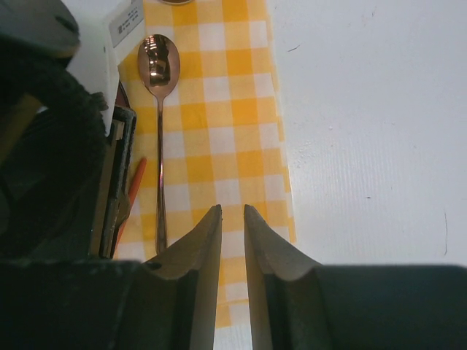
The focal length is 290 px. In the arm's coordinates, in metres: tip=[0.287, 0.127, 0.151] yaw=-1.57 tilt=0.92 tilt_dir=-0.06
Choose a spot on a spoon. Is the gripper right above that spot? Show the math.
Spoon: pixel (157, 54)
Where the gripper would land: (222, 201)
Gap right in the picture: about -0.060 m
Gap up in the picture: about 0.133 m
Picture right, in the arm's axes = (cos(yaw), sin(yaw)) = (cos(-1.57), sin(-1.57)) = (0.001, -1.000)
Picture up, in the arm's axes = (-sin(yaw), cos(yaw)) = (1.000, 0.001)
Move = gap right * picture right + gap up * picture up = -0.060 * (0.001, -1.000) + 0.133 * (1.000, 0.001) = (0.133, 0.060) m
Target = tip + move = (0.287, 0.127) + (0.133, 0.060) = (0.420, 0.187) m
Distance to move = sqrt(0.133^2 + 0.060^2) = 0.146 m
Lined up (within 0.02 m)? 0.146 >= 0.02, so no
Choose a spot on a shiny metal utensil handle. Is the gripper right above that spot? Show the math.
Shiny metal utensil handle: pixel (161, 232)
Where the gripper would land: (222, 201)
Gap right in the picture: about -0.060 m
Gap up in the picture: about -0.031 m
Picture right, in the arm's axes = (cos(yaw), sin(yaw)) = (cos(-1.57), sin(-1.57)) = (0.001, -1.000)
Picture up, in the arm's axes = (-sin(yaw), cos(yaw)) = (1.000, 0.001)
Move = gap right * picture right + gap up * picture up = -0.060 * (0.001, -1.000) + (-0.031) * (1.000, 0.001) = (-0.031, 0.060) m
Target = tip + move = (0.287, 0.127) + (-0.031, 0.060) = (0.256, 0.187) m
Distance to move = sqrt((-0.031)^2 + 0.060^2) = 0.068 m
Lined up (within 0.02 m)? 0.068 >= 0.02, so no
